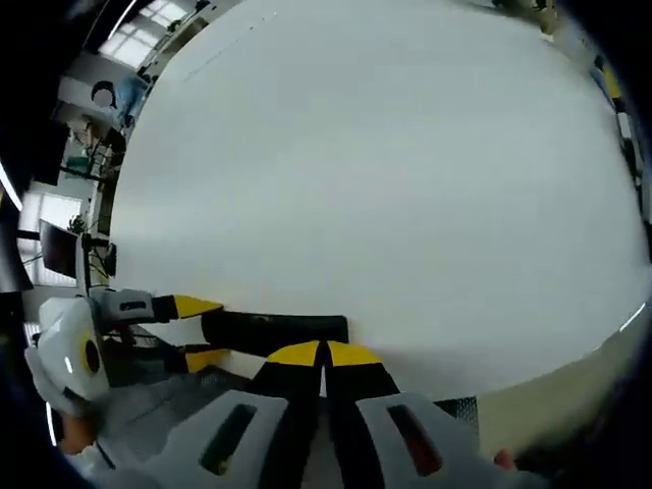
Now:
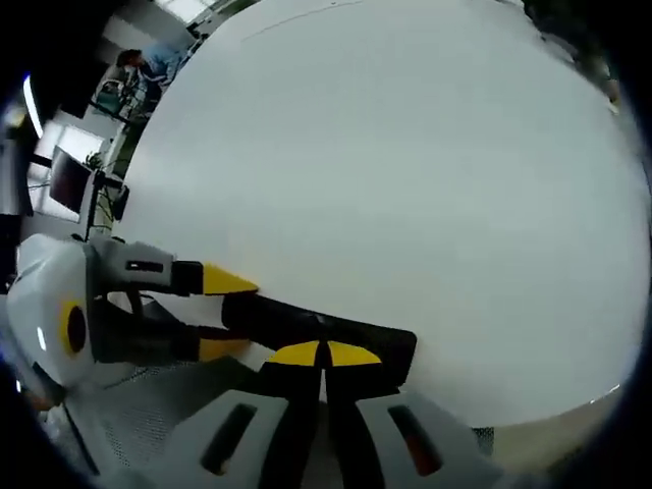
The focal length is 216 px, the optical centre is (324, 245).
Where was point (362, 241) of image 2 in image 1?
[290, 246]
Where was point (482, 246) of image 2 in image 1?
[398, 222]
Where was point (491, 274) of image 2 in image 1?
[414, 247]
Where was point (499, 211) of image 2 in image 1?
[411, 184]
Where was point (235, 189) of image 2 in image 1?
[196, 226]
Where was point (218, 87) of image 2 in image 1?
[170, 134]
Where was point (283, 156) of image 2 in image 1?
[224, 189]
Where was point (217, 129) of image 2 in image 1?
[175, 176]
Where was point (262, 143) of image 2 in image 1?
[208, 181]
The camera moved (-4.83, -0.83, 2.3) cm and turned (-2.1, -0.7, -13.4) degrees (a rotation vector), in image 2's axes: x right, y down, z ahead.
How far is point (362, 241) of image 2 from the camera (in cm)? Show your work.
In image 1: (290, 246)
Lens distortion: small
With the camera's turn undone = (290, 246) rotated by (2.1, 0.7, 13.4) degrees = (294, 231)
Shift in x = 294 - 362 = -68 px
Pixels from centre = 294 - 324 = -30 px
Depth = (focal length * move right - pixels from centre * move ahead) / shift = (216 * (-4.83) - (-30) * 2.3) / (-68) = (-1043.28 - (-69)) / (-68) = -974.28 / (-68) = 14.3 cm
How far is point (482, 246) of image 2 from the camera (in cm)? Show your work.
In image 1: (398, 222)
Lens distortion: too large to triangulate
Estimated depth ≈ 11.1 cm
